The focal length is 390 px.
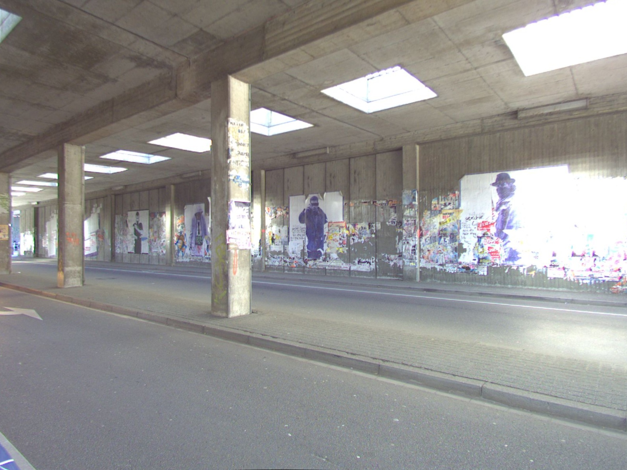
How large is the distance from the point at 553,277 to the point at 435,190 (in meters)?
4.05

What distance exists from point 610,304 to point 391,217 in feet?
21.0

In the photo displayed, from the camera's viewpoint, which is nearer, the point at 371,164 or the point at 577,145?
the point at 577,145

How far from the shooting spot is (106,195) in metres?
26.0

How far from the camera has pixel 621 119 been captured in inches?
407

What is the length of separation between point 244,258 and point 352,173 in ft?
29.3

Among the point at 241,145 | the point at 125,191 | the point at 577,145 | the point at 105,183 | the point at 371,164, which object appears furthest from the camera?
the point at 125,191

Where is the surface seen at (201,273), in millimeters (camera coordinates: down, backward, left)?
(1789, -18035, 5288)

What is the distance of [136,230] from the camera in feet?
79.0

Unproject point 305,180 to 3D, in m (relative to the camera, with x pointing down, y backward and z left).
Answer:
(-2.17, -16.15, 0.34)

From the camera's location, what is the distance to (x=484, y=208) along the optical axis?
12.1 meters

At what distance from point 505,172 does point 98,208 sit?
1036 inches

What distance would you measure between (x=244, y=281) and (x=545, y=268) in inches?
346

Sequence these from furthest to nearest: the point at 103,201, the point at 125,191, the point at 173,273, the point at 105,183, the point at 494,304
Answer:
the point at 103,201 → the point at 125,191 → the point at 105,183 → the point at 173,273 → the point at 494,304

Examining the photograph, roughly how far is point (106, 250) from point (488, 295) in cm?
2475

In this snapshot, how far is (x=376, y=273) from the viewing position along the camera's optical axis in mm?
14260

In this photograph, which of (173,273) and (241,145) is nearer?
(241,145)

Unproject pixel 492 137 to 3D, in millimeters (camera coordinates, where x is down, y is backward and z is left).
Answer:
(-2831, -12079, -5299)

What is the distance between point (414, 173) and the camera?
43.3 feet

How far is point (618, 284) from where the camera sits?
33.9ft

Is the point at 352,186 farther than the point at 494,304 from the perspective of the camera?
Yes

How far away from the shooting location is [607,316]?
788 centimetres

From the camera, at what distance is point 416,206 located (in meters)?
13.1
